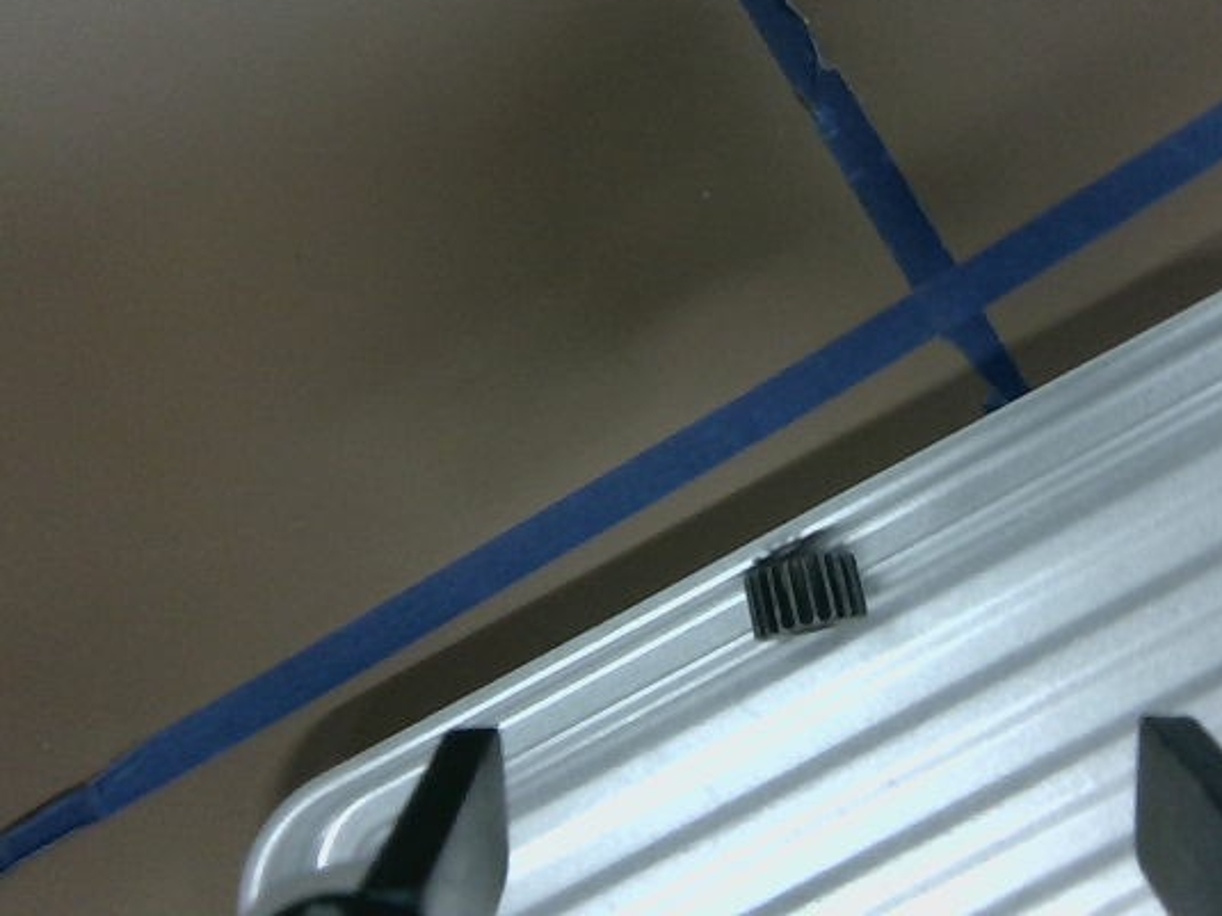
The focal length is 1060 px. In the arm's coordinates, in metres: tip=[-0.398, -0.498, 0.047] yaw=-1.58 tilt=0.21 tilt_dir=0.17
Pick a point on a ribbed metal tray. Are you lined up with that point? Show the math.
Ribbed metal tray: at (1204, 526)
Going straight down, the gripper lands at: (807, 685)
Gap right in the image ~ 0.078 m
Gap up in the image ~ 0.030 m
Image right, in the arm's axes = (cos(yaw), sin(yaw)) = (cos(-1.58), sin(-1.58)) = (-0.009, -1.000)
Image up, in the arm's axes = (-sin(yaw), cos(yaw)) = (1.000, -0.009)
Move = gap right * image right + gap up * image up = 0.078 * (-0.009, -1.000) + 0.030 * (1.000, -0.009) = (0.029, -0.078) m
Target = tip + move = (-0.398, -0.498) + (0.029, -0.078) = (-0.369, -0.576) m
Distance to move = sqrt(0.029**2 + (-0.078)**2) = 0.083 m
Lined up (within 0.02 m)? 0.083 >= 0.02, so no
